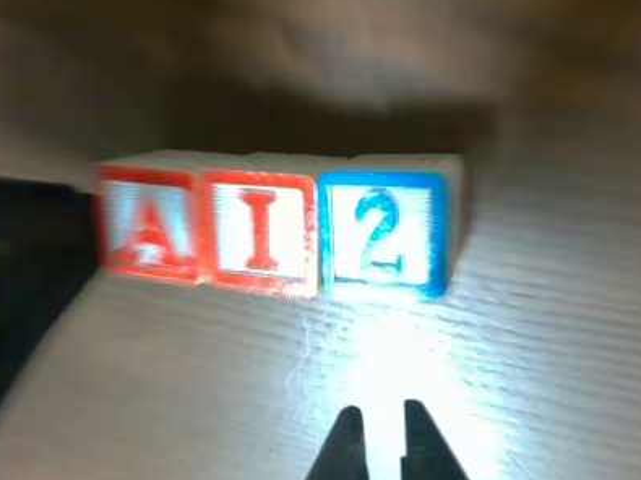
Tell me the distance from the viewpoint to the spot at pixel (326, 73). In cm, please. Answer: 14.1 centimetres.
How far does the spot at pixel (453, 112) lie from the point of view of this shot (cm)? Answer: 13.3 centimetres.
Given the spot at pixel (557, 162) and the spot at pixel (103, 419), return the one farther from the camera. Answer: The spot at pixel (103, 419).
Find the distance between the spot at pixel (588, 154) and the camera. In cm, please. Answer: 12.4 centimetres.
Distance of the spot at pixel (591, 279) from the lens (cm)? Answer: 13.1 centimetres.
